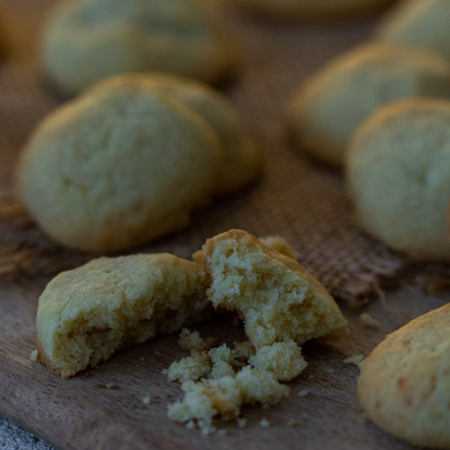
If you measured from the camera, would point 353,72 or point 268,382 be closer?

Point 268,382.

is the round cookie near 119,167 further away than 200 mm from cam

Yes.

Please compute the straight-line distance between the round cookie near 119,167 and point 322,172.

81 mm.

distance camera point 322,172

461 mm.

What's the depth to point 395,139?

413 mm.

